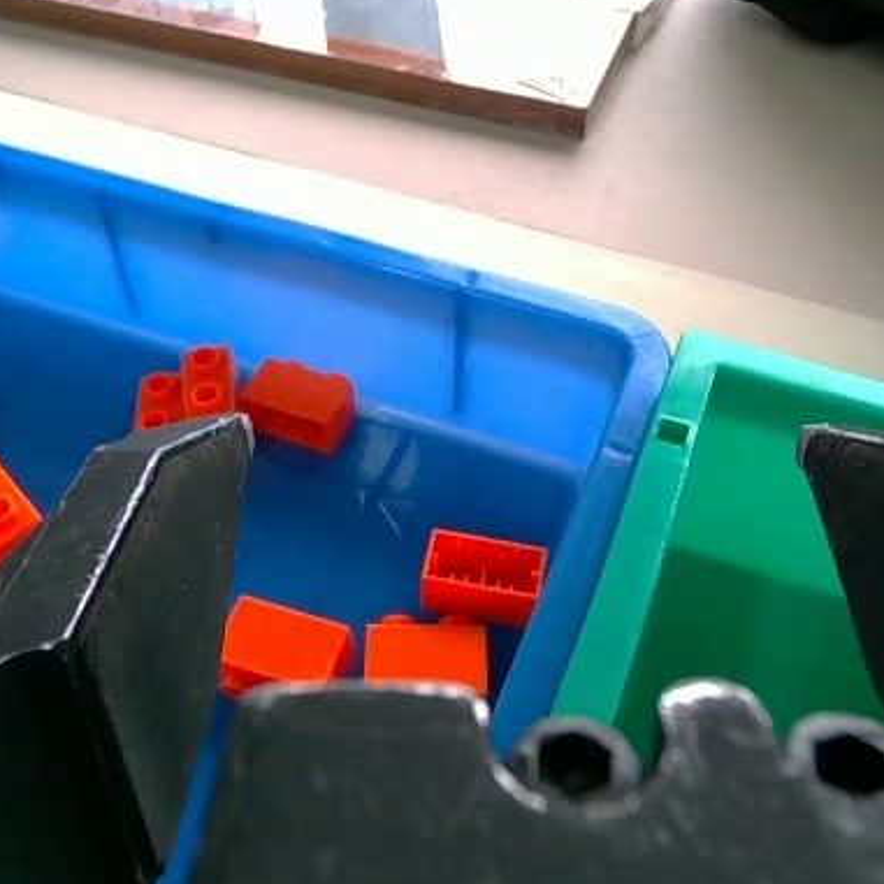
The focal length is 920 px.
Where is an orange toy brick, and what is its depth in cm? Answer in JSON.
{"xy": [298, 404], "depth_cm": 25.2}
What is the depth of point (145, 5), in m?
0.42
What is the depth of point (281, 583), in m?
0.24
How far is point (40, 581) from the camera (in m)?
0.06
